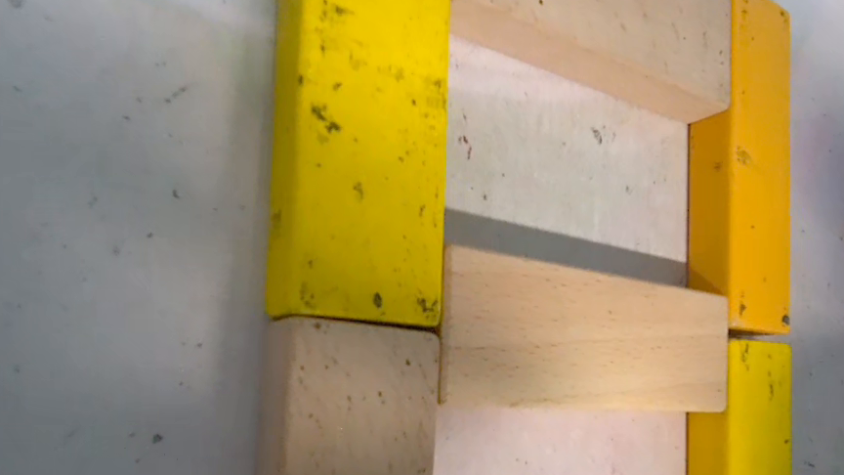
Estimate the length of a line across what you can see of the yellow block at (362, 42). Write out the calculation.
Real size: about 3.1 cm
Opposite edges: (277, 39), (447, 46)
Apparent size = sqrt((447 - 277)^2 + (46 - 39)^2) = 170 px
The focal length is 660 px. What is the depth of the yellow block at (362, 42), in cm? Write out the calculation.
Distance = focal length * real size / apparent size = 660 * 3.1 / 170 = 12.0 cm
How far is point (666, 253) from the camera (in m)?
0.18
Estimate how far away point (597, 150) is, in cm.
16.9
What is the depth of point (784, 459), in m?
0.19
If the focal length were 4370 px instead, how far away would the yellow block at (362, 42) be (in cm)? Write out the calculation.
Distance = focal length * real size / apparent size = 4370 * 3.1 / 170 = 79.7 cm
